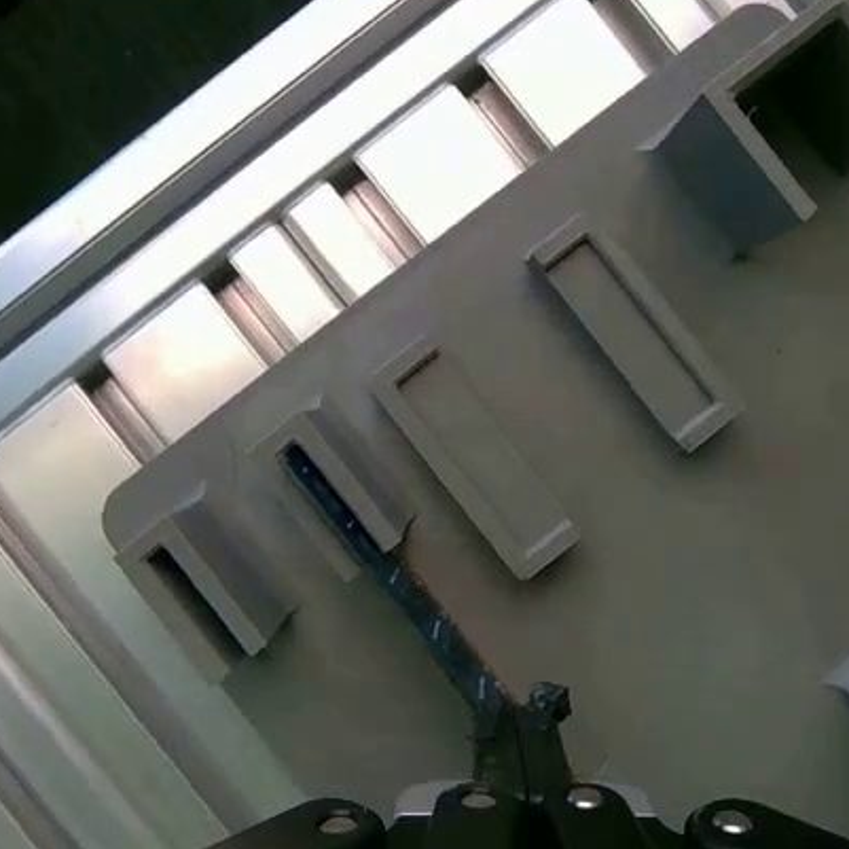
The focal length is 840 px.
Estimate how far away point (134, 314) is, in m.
0.205
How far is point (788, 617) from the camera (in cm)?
20.2
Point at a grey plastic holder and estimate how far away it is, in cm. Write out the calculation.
Pixel: (581, 261)
Edges: (557, 232), (717, 430)
Span in pixels = sqrt((717 - 557)^2 + (430 - 232)^2) = 255 px
Real span ≈ 5.7 cm
Distance = focal length * real span / span in pixels = 840 * 5.7 / 255 = 18.8 cm
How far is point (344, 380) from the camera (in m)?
0.200
